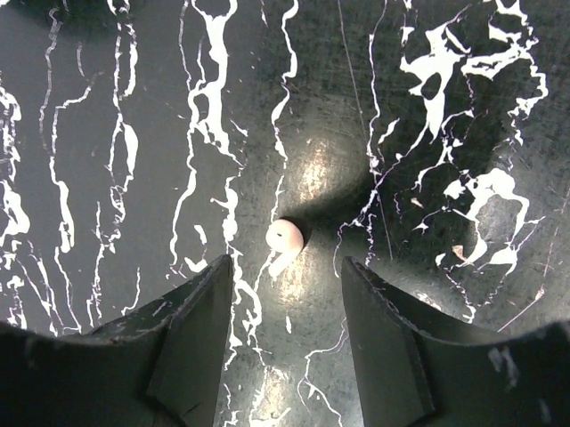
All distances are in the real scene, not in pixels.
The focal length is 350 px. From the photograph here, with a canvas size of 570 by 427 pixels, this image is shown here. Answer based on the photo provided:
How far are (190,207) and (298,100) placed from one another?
0.276ft

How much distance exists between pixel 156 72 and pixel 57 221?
0.14 metres

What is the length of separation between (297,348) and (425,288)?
77mm

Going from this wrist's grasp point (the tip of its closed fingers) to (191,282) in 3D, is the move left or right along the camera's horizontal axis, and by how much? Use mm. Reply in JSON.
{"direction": "left", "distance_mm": 29}

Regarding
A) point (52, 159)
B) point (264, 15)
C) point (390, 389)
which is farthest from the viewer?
point (52, 159)

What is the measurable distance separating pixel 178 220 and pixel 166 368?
0.448 feet

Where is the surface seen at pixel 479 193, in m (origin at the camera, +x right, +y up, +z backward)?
(0.076, 0.009, -0.138)

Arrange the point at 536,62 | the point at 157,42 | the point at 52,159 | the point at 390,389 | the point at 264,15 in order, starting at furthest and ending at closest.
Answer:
1. the point at 52,159
2. the point at 157,42
3. the point at 264,15
4. the point at 536,62
5. the point at 390,389

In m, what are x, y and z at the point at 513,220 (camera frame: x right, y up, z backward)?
(0.088, -0.001, -0.136)

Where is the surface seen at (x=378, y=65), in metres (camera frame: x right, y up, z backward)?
(0.036, 0.061, -0.140)

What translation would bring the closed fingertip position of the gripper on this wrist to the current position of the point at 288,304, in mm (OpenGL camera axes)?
(2, -27, -36)

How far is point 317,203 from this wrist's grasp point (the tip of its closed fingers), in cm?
3.4

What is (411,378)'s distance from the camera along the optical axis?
6.3 centimetres

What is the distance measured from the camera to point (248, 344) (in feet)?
0.67

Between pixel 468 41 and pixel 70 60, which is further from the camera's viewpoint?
pixel 70 60

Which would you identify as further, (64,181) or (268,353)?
(64,181)

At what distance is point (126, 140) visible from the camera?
19.8cm

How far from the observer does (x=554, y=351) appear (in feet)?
0.11

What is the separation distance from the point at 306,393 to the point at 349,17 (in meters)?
0.19

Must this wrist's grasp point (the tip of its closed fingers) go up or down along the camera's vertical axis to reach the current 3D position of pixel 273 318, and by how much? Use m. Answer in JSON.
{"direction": "down", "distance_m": 0.036}

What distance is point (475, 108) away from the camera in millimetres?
131

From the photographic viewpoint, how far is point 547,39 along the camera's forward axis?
0.12 metres

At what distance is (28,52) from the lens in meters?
0.21

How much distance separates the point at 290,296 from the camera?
0.603ft

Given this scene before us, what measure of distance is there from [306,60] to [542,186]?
0.11 metres

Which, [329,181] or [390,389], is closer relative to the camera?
[390,389]

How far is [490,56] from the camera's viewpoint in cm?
12.5
